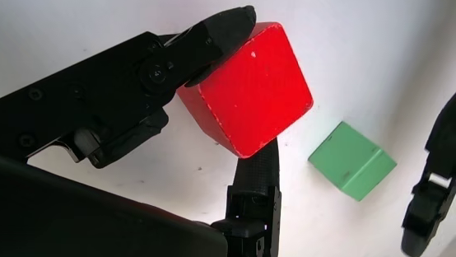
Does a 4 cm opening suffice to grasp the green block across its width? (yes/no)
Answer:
no
